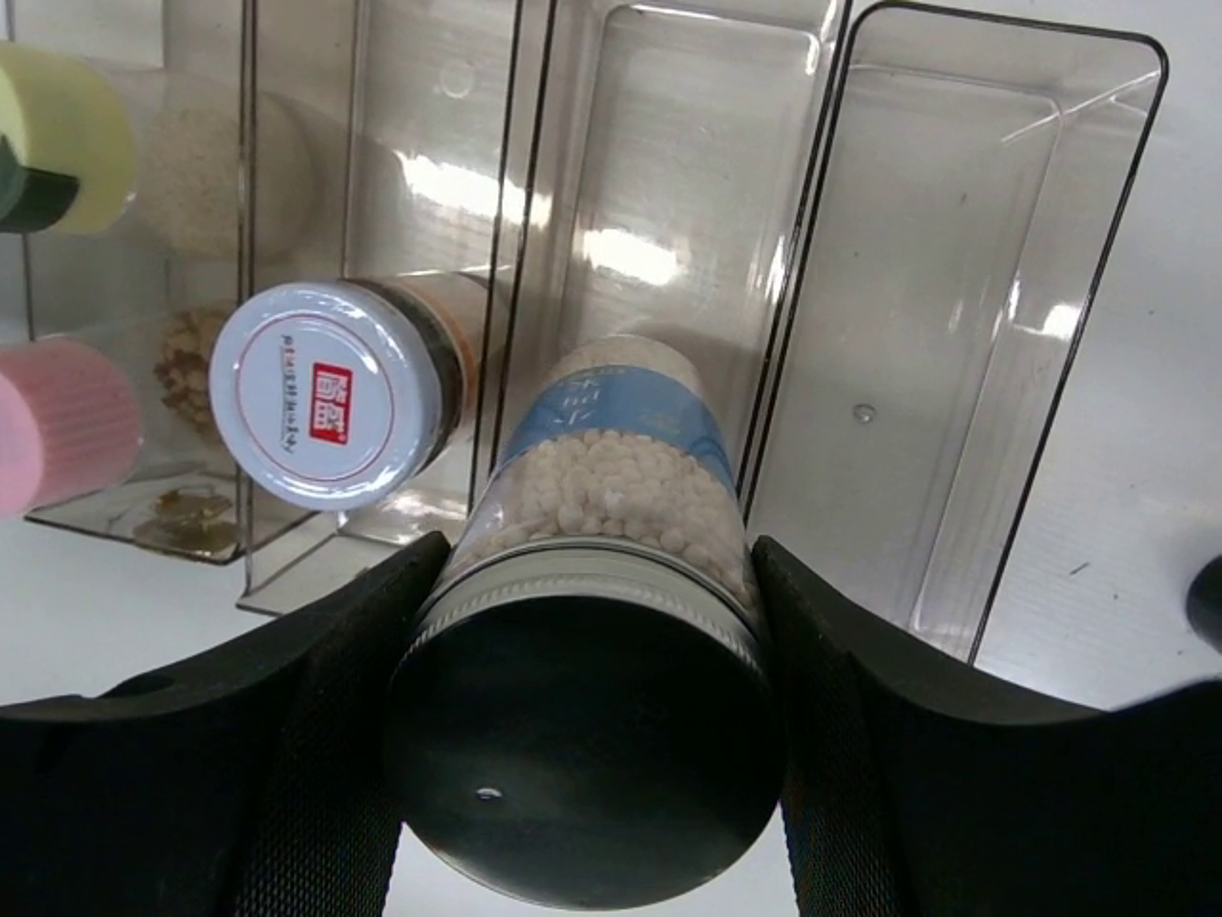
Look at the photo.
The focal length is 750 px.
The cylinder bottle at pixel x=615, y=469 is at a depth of one hundred twenty-eight millimetres.
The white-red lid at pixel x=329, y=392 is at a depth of one hundred ninety-five millimetres.
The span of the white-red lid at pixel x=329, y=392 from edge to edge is sixty-two millimetres.
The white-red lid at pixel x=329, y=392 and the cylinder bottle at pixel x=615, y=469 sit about one hundred three millimetres from each other.
